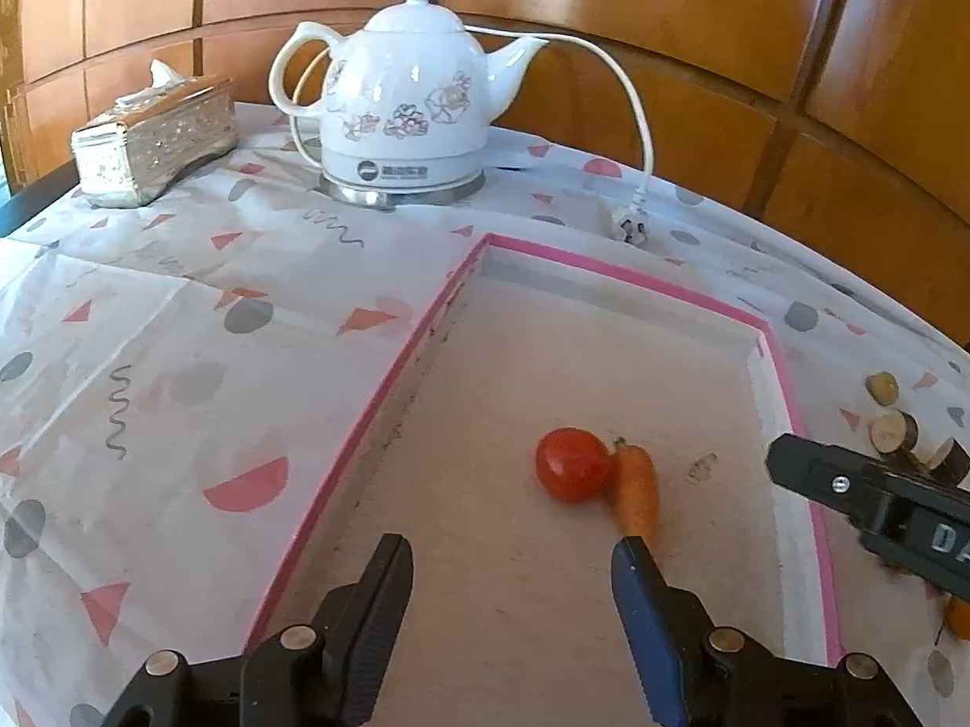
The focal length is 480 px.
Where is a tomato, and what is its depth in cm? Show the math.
Position in the image: (572, 460)
Edges: (536, 465), (612, 465)
Apparent size = 612 − 536 = 76 px
Physical size ≈ 2.9 cm
Depth = focal length × physical size ÷ apparent size = 480 × 2.9 ÷ 76 = 18.3 cm
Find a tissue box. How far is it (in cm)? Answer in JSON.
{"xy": [178, 123], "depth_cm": 32.1}
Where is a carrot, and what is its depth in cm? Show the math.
Position in the image: (632, 488)
Edges: (608, 492), (658, 492)
Apparent size = 658 − 608 = 50 px
Physical size ≈ 2.0 cm
Depth = focal length × physical size ÷ apparent size = 480 × 2.0 ÷ 50 = 19.2 cm
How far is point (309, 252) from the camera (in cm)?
28.0
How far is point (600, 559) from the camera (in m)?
0.17
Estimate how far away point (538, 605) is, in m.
0.16
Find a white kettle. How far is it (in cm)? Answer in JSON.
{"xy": [412, 98], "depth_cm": 28.9}
